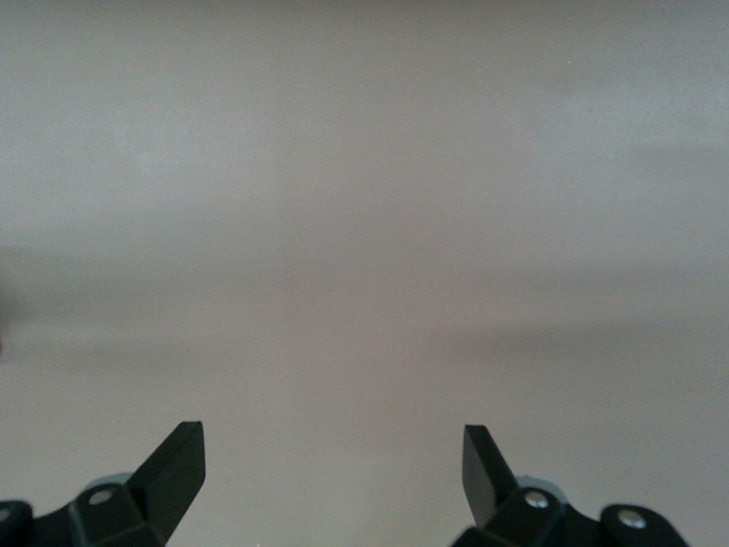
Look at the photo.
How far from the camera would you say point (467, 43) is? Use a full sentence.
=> Seen from the camera, point (467, 43) lies at a depth of 20.2 in.
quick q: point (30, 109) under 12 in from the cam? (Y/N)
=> N
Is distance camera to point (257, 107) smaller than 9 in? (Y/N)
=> N
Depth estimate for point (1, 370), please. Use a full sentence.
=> In this image, the depth of point (1, 370) is roughly 23.8 in.
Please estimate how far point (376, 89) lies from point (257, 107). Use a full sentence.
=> As the crow flies, point (376, 89) to point (257, 107) is 5.7 in.
